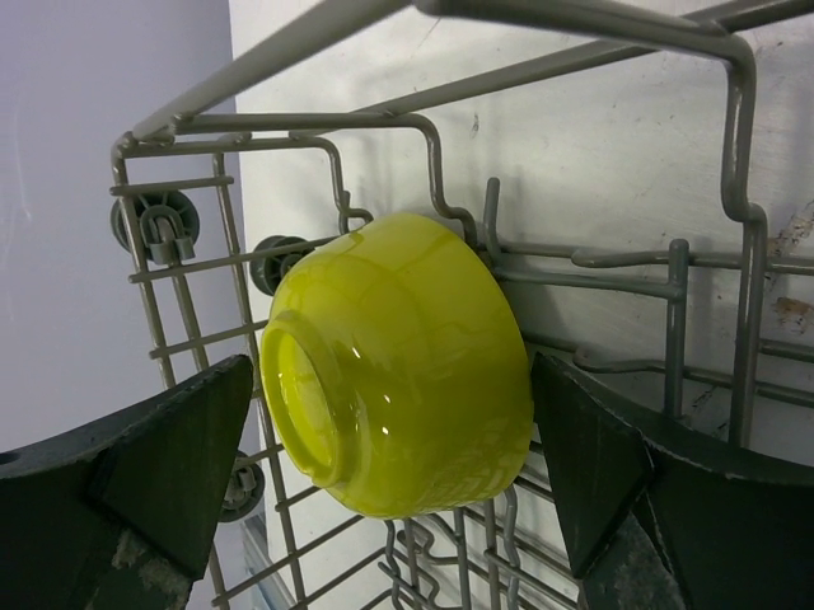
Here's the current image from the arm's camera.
Relative to the gripper's fingertips, the more distant of the grey roller wheel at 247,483 and the lime-yellow bowl at 394,365 is the grey roller wheel.
To align with the gripper, the dish rack at 159,238 must be shifted in the image frame to the right.
The way the grey roller wheel must go, vertically in the frame, to land at the dish rack at 159,238 is up.
